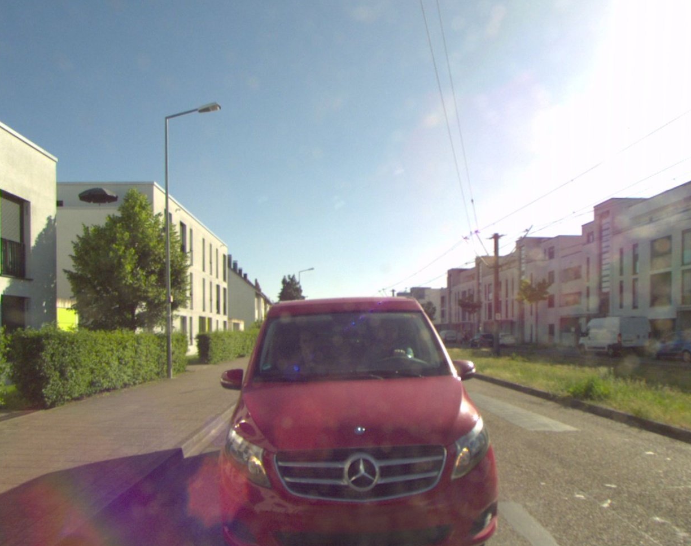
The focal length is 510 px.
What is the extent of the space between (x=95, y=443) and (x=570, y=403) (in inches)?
334

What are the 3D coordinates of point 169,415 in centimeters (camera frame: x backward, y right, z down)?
(-955, -340, 277)

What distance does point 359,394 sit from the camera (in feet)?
12.4

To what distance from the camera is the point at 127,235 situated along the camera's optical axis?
16.7m

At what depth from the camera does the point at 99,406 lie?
34.5 feet

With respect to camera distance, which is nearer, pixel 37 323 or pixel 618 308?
pixel 37 323

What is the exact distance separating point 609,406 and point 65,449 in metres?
9.04

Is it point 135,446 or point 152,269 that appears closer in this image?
point 135,446

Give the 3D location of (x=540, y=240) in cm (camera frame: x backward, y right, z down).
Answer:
(-6488, 2391, -355)

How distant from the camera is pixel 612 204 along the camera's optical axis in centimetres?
4698

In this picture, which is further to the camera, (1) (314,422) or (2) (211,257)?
(2) (211,257)

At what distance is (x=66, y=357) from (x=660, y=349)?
93.7 feet

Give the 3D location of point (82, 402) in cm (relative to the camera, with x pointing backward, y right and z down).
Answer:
(-1100, -586, 289)

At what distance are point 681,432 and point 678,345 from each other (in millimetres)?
22612

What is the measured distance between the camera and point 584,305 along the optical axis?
167ft

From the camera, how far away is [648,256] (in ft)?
136

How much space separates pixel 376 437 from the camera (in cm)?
316

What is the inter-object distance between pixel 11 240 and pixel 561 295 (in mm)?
56040

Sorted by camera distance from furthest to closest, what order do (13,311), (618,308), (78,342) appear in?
1. (618,308)
2. (13,311)
3. (78,342)

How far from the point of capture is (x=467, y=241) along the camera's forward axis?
30964 mm

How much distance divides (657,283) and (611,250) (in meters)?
6.40

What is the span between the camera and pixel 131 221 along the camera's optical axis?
58.2ft

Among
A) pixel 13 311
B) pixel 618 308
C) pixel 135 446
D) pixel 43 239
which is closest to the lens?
pixel 135 446
